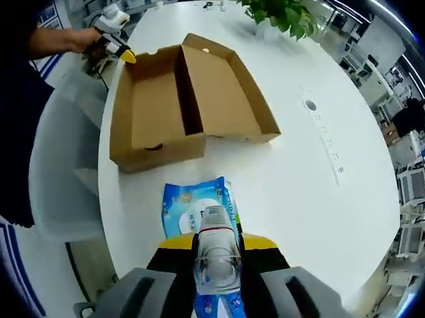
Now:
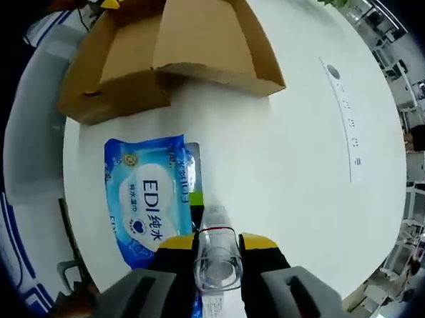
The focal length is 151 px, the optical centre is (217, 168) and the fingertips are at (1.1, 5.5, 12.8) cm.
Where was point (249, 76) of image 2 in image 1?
[257, 133]
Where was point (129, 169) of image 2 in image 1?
[186, 205]
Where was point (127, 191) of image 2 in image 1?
[187, 221]
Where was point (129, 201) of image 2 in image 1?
[189, 228]
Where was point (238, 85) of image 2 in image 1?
[250, 138]
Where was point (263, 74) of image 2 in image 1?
[265, 129]
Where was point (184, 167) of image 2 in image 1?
[230, 197]
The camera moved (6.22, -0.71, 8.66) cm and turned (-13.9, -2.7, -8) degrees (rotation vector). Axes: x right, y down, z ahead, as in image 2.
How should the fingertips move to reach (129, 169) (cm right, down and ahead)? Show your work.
Same point in image 1: (186, 205)
Lens distortion: too large to triangulate
Depth ≈ 15.5 cm
Right of the camera ≈ -10.3 cm
Down from the camera ≈ 0.2 cm
Offset = (right, down, depth) − fingertips = (-10.3, 0.2, 15.5) − (1.1, 5.5, 12.8) = (-11.4, -5.3, 2.7) cm
Would the fingertips close on that exact spot? no
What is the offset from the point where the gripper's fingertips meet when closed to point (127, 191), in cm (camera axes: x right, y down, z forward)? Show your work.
Same point in image 1: (187, 221)
Lens distortion: too large to triangulate
Depth ≈ 15.4 cm
Right of the camera ≈ -10.6 cm
Down from the camera ≈ 2.8 cm
Offset = (right, down, depth) − fingertips = (-10.6, 2.8, 15.4) − (1.1, 5.5, 12.8) = (-11.7, -2.7, 2.6) cm
Would the fingertips close on that exact spot? no
